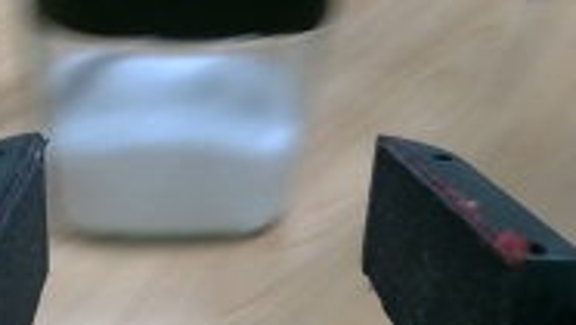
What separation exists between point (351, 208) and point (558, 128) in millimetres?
94

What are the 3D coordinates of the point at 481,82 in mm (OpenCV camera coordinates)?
(72, -31, 279)

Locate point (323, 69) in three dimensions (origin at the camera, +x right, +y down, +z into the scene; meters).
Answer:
(0.013, -0.036, 0.270)

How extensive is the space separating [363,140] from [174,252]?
0.08 meters

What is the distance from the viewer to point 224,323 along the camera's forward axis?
172 millimetres

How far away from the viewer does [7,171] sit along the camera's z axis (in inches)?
3.28

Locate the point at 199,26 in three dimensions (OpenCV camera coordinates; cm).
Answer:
(-1.9, -2.9, 14.3)

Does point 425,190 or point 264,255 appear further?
point 264,255

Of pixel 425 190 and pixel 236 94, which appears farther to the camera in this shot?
pixel 236 94

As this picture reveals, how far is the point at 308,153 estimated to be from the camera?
0.752 feet

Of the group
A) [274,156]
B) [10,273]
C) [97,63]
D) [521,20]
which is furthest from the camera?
[521,20]

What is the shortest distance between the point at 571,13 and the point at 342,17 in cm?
10.5

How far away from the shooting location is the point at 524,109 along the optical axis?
0.879ft

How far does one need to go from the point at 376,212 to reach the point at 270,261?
9.1 cm

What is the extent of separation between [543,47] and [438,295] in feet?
0.80

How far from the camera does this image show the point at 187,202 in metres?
0.18

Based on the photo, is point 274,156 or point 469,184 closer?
point 469,184

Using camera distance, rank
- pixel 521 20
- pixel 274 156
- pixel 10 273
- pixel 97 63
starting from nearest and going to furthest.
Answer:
1. pixel 10 273
2. pixel 97 63
3. pixel 274 156
4. pixel 521 20

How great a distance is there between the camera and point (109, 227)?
0.18 metres

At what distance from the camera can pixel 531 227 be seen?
3.20 inches

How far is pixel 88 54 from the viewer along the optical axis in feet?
0.48

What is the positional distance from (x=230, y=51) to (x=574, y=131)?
157 millimetres

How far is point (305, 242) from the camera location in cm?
19.8
